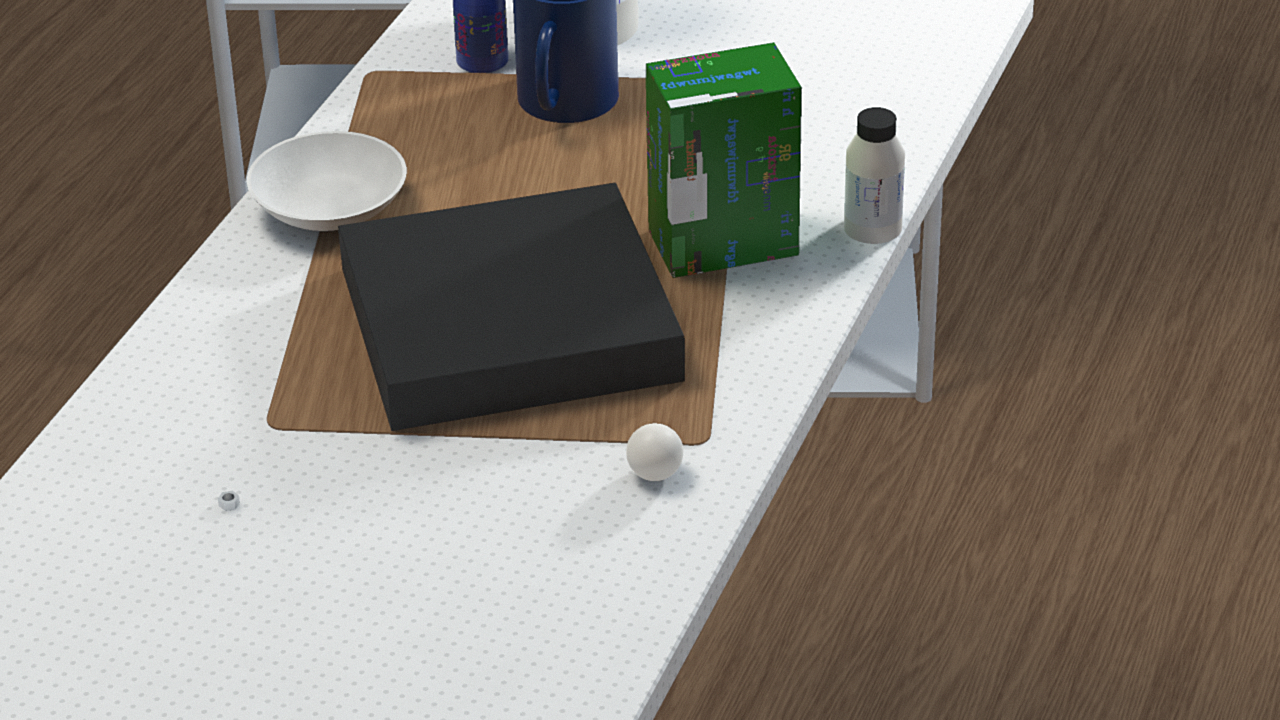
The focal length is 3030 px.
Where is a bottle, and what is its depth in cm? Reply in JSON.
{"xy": [874, 178], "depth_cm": 229.3}
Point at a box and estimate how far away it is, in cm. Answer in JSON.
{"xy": [723, 158], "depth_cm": 224.1}
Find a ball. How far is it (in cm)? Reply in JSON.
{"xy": [654, 452], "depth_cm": 208.1}
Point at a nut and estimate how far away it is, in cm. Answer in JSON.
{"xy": [228, 500], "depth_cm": 209.8}
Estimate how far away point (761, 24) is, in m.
2.591
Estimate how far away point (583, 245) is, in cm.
225.8
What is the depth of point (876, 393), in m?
3.685
